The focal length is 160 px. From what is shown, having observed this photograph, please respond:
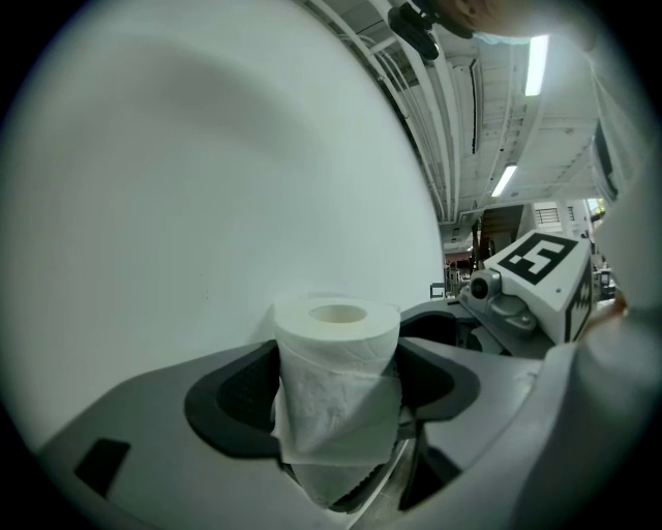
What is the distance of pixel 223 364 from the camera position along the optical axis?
65 mm

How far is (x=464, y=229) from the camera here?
420.8cm

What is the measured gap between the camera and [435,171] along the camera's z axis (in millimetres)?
1904

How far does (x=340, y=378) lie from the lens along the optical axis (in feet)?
0.273

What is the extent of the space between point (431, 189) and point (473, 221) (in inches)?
125.08

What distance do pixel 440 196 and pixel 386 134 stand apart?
2.892 m

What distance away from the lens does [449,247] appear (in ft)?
15.826

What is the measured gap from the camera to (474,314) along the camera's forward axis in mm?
113

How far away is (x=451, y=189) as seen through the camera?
233.3cm

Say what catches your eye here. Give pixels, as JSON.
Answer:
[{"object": "roll", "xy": [336, 353]}]

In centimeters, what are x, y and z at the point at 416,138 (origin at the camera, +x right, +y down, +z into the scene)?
(85.5, -127.3, 121.0)

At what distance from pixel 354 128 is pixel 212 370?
54.2cm

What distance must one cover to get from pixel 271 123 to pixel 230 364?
25.1cm

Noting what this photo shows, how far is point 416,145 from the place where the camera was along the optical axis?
1486 millimetres

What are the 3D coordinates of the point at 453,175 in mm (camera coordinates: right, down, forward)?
(1922, -1399, 1898)
